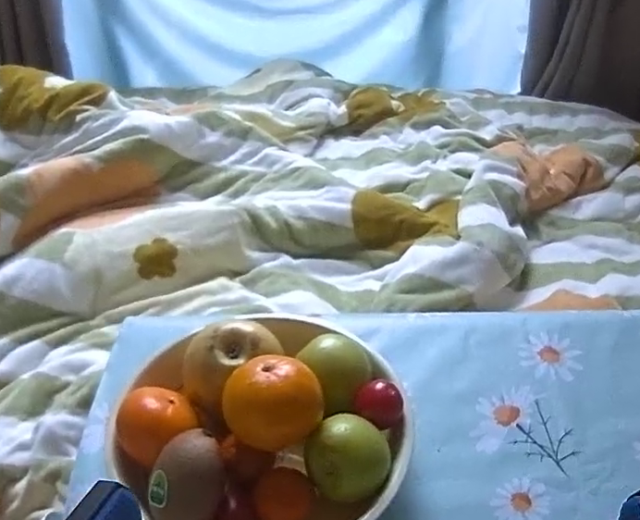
- how far away is the point at (x=606, y=153) from the camera in this shot
Measure in inches. Number only.
= 40.9
- What's the straight distance from the point at (x=503, y=342) over to the point at (x=376, y=85) in inches? Number only.
= 40.9
- How much further from the camera does the point at (x=334, y=291) appear to be than the point at (x=44, y=483) in inches? Number only.
= 8.5
- From the camera's point of view, which is nearer: the point at (x=376, y=85) or the point at (x=503, y=342)?
= point at (x=503, y=342)
- Between the point at (x=608, y=257) and the point at (x=606, y=153), how far is it in inches? Number only.
= 13.0
- How far back from the lens is the point at (x=216, y=371) in inches? Number only.
= 13.8
- What is the direct line distance between the point at (x=334, y=291) and the point at (x=44, y=483) in inches? Number only.
= 17.2
